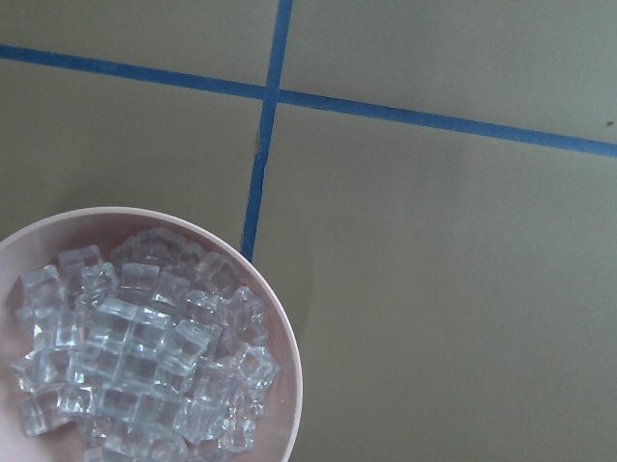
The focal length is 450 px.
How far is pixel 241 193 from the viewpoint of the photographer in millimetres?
337

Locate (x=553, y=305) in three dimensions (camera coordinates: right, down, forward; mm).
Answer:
(192, 60, 350)

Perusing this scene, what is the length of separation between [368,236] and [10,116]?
0.925ft

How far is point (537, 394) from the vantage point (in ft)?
1.156

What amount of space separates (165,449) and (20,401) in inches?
3.90

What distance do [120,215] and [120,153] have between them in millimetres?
109

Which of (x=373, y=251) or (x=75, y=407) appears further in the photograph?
(x=373, y=251)

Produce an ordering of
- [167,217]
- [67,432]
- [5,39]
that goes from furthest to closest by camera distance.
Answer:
[5,39]
[67,432]
[167,217]

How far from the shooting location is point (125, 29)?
0.330 metres

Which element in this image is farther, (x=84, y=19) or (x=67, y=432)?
(x=84, y=19)

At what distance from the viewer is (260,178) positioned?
0.337 metres

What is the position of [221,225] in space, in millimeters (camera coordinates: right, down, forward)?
(-67, -3, 338)

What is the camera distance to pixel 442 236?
345 mm

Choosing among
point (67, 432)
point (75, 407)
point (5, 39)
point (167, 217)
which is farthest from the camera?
point (5, 39)

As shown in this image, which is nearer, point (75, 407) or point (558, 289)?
point (75, 407)

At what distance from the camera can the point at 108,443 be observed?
0.279m

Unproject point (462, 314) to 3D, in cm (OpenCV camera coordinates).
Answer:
(11.9, 6.6, 34.8)

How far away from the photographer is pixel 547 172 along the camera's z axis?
0.346 m

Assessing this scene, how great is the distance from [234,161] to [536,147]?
0.233 meters

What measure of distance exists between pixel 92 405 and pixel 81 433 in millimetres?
27

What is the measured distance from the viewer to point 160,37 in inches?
13.04

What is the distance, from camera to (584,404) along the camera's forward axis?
354 millimetres

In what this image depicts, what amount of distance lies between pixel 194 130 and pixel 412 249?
0.619 feet
